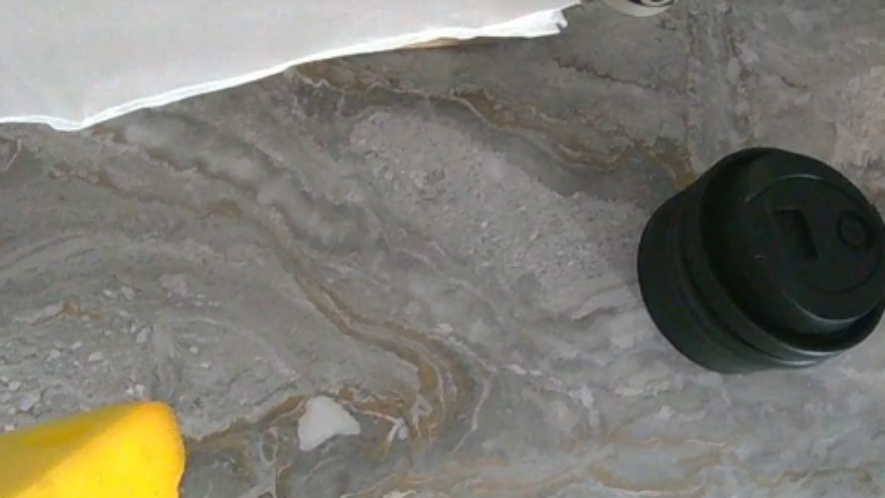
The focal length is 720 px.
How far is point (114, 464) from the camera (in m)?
0.080
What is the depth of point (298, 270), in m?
0.281
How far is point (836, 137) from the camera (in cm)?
39.9
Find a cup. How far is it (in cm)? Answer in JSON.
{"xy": [763, 265], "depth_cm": 26.2}
